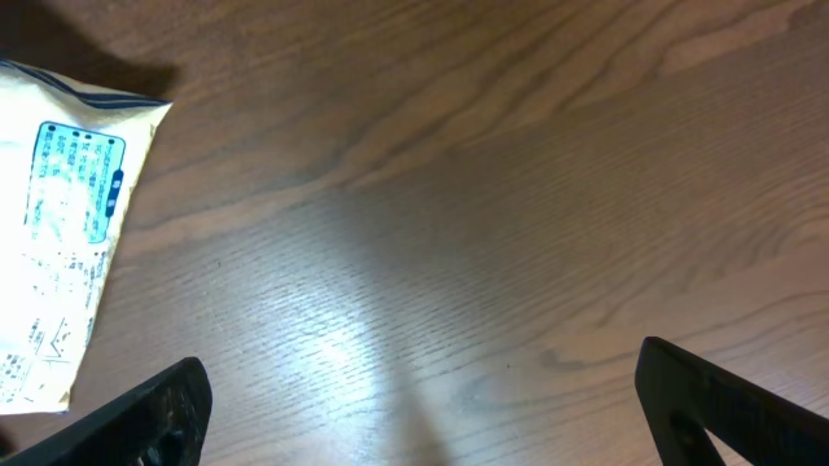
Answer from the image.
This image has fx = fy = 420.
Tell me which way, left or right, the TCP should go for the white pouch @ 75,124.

Left.

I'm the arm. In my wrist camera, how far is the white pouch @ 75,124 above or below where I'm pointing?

Up by 0.036 metres.

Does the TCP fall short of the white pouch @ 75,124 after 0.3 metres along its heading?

No.

